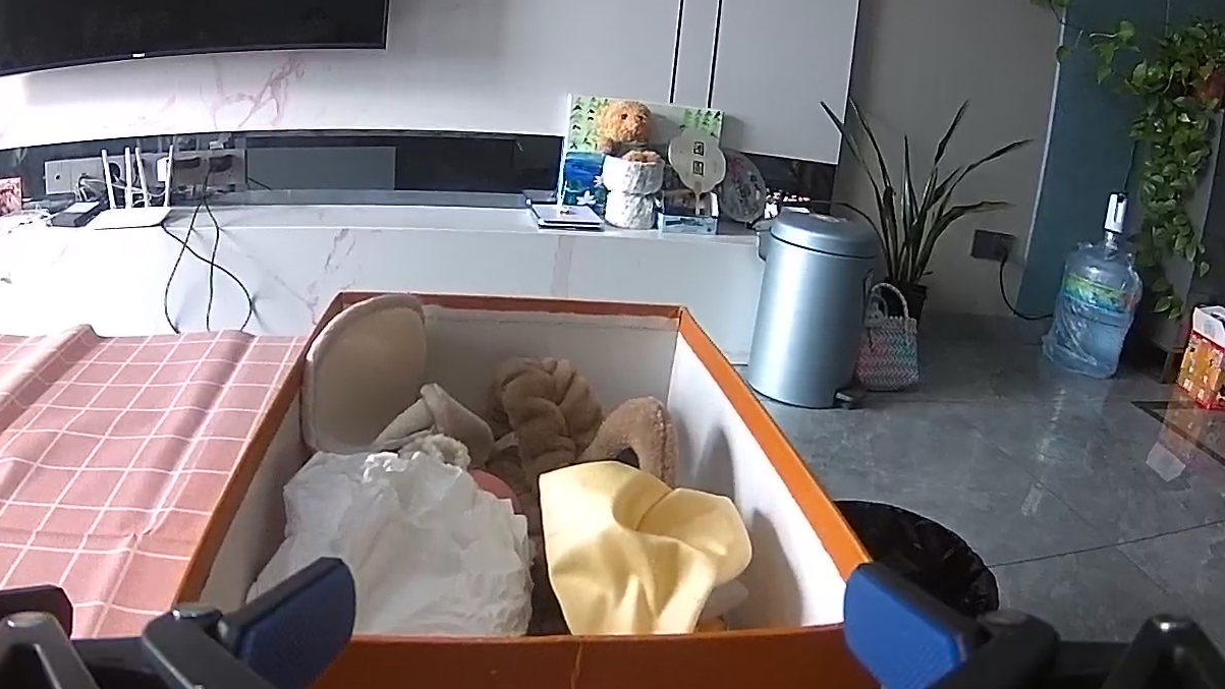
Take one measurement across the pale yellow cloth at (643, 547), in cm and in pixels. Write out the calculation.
Physical size ≈ 7.6 cm
Edge pixels: (545, 549), (750, 546)
Size in pixels = √((750 - 545)² + (549 - 546)²) = 205 px
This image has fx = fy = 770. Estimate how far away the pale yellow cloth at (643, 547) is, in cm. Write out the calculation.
Distance = focal length · physical size / size in pixels = 770 · 7.6 / 205 = 28.5 cm
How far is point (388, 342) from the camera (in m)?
0.377
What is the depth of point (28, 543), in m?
0.329
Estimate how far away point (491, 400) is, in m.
0.451
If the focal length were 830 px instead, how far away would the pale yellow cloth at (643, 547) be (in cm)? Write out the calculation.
Distance = focal length · physical size / size in pixels = 830 · 7.6 / 205 = 30.8 cm
